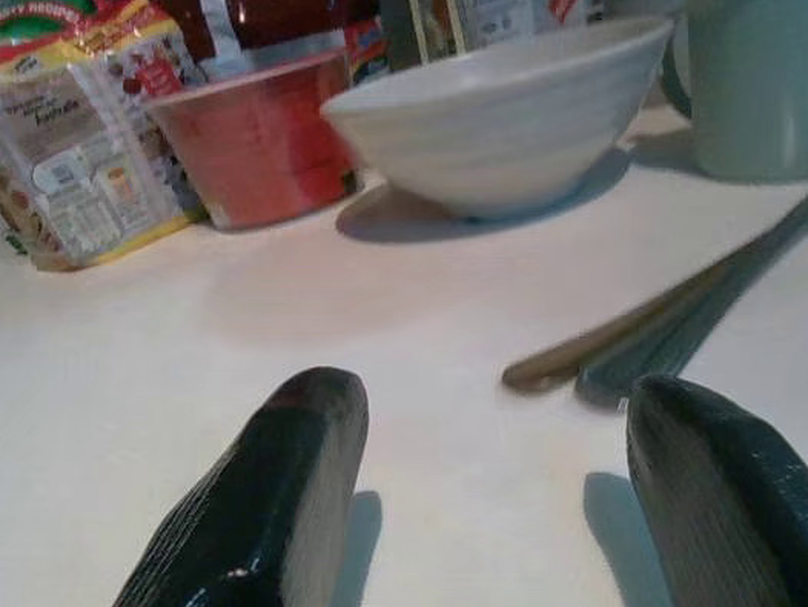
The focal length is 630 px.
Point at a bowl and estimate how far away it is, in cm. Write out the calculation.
Position in the image: (260, 154)
Opposite edges: (244, 75), (282, 218)
Size in the image = sqrt((282 - 244)**2 + (218 - 75)**2) = 148 px
Physical size ~ 8.3 cm
Depth = focal length * physical size / size in the image = 630 * 8.3 / 148 = 35.3 cm
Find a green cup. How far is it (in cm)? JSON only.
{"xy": [796, 51], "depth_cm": 23.3}
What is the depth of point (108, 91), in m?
0.39
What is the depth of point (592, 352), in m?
0.17
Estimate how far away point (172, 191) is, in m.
0.43
